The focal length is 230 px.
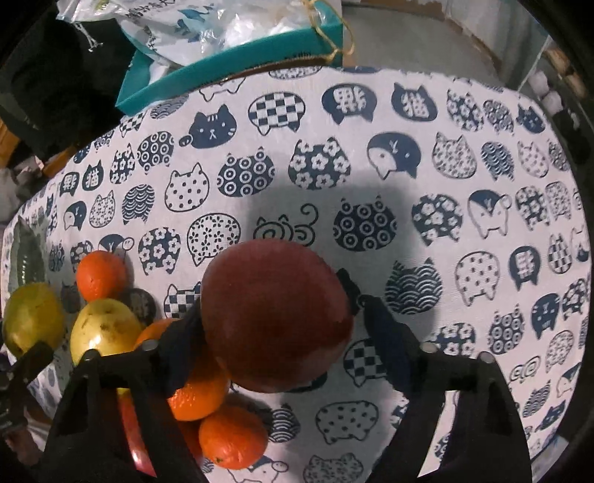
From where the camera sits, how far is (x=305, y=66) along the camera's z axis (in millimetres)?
252

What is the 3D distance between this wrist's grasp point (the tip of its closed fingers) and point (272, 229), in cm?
4.8

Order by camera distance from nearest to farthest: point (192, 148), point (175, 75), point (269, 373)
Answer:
point (269, 373) → point (192, 148) → point (175, 75)

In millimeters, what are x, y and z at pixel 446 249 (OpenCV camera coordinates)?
(104, 6, 124)

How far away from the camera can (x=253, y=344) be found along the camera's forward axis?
7.2cm

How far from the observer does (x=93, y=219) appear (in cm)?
16.7

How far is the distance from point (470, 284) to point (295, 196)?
0.442ft

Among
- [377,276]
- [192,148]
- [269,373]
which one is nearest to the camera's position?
[269,373]

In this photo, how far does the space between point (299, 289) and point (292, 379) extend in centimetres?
3.6

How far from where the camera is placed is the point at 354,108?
0.136m

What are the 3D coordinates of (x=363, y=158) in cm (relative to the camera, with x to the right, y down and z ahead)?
(5.0, -5.4, 13.9)

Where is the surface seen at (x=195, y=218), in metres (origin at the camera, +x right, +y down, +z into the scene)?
(-0.066, -0.016, 0.155)

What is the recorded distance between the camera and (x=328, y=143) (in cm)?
14.3

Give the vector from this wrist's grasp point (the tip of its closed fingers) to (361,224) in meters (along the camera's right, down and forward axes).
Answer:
(0.045, -0.046, 0.008)

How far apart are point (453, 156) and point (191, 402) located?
227mm

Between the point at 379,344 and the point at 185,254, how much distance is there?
13.5 centimetres

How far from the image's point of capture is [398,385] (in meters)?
0.065

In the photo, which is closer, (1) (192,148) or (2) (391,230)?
(2) (391,230)

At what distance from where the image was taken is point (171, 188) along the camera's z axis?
160 millimetres

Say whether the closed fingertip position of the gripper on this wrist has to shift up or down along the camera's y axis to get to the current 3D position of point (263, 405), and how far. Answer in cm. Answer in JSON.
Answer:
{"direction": "down", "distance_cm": 7.4}

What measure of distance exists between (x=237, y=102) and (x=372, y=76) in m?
0.105

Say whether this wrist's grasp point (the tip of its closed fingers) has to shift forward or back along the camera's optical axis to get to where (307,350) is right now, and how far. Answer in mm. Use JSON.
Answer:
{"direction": "back", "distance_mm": 56}

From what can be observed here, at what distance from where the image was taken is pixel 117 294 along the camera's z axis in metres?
0.134

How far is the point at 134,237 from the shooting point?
0.159m

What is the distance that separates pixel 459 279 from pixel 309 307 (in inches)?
4.51

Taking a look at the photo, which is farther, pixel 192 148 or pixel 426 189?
pixel 192 148

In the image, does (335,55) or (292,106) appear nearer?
(292,106)
